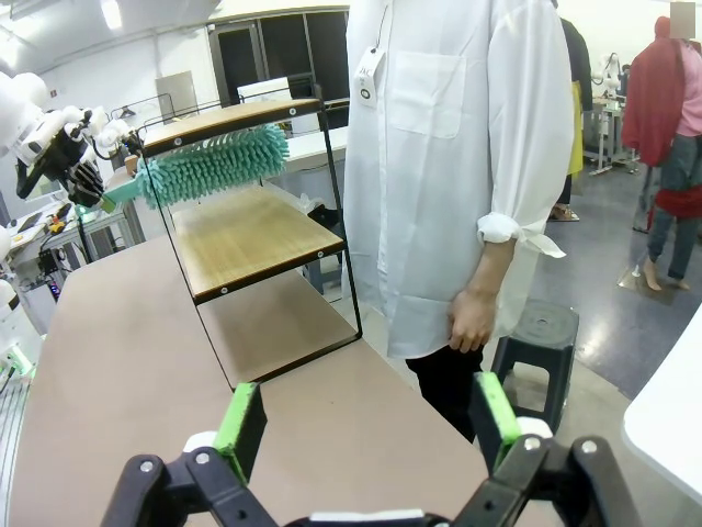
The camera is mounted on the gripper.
In this photo, of the white coat at 438,132 and the spot at 607,261, the one closer to the camera is the white coat at 438,132.
In this photo, of the spot at 391,168 and the spot at 251,82, the one closer to the camera is the spot at 391,168.
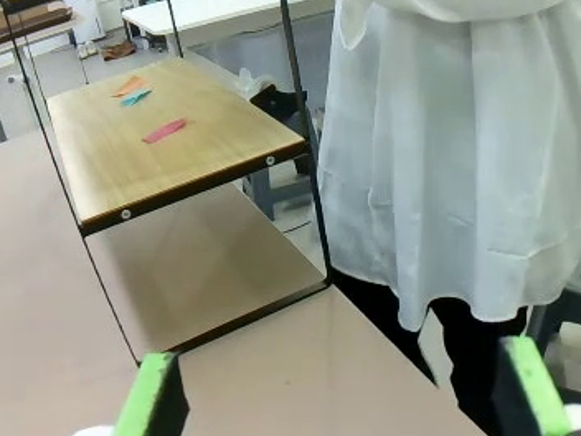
In this photo, of the spot at 327,370 and the spot at 458,418, the one closer to the camera is the spot at 458,418.
In this photo, of the spot at 436,103 and the spot at 258,10, the one closer to the camera is the spot at 436,103.
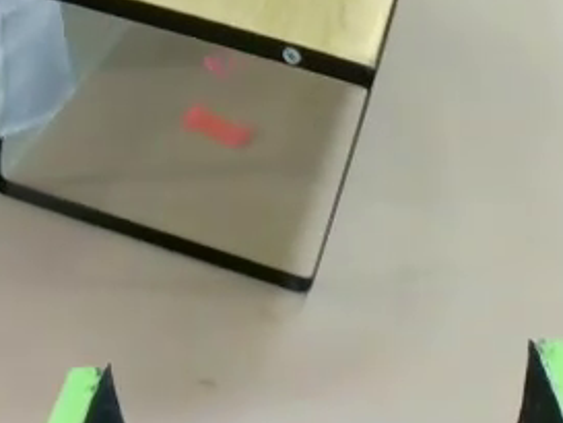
In this photo, of the spot at 67,147 and the spot at 89,310, the one closer to the camera is the spot at 89,310.
In this photo, of the spot at 510,36 and the spot at 310,289, the one closer to the camera is the spot at 310,289.
